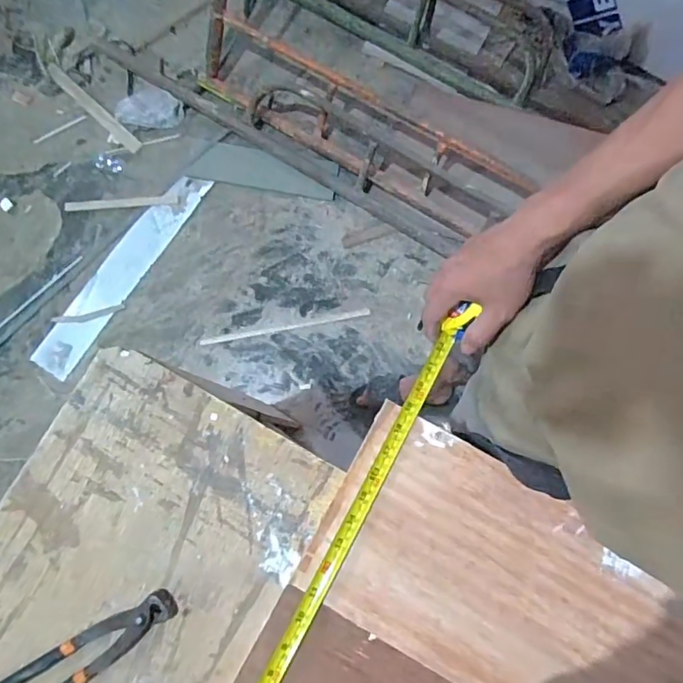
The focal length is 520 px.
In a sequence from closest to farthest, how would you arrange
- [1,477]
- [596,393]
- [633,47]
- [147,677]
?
[596,393] < [147,677] < [1,477] < [633,47]

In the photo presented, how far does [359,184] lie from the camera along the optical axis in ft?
4.85

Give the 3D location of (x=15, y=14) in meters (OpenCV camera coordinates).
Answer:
(-1.083, -1.088, 1.721)

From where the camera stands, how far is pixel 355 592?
0.50 meters

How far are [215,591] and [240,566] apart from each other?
0.116ft

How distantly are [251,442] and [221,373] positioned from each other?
880 millimetres

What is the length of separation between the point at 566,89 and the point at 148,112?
126.4 cm

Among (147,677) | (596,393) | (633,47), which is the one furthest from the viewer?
(633,47)

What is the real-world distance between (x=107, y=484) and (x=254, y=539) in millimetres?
166

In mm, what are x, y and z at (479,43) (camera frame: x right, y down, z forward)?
(424, -913, 1585)

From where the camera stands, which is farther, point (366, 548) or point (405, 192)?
point (405, 192)

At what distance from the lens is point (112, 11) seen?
5.808ft

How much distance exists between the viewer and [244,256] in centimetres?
147.3

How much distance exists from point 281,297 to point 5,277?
807 millimetres

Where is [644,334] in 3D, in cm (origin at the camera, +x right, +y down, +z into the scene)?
(16.3, -0.4, 27.8)

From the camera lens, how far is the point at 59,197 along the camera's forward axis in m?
1.54

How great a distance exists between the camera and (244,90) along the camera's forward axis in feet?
5.20

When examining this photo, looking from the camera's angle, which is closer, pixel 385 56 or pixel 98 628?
pixel 98 628

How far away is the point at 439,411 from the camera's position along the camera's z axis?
4.304 ft

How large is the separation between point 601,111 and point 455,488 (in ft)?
4.84

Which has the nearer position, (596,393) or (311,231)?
(596,393)

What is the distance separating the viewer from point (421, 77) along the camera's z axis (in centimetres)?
156.3

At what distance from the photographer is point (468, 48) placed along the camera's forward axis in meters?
1.58
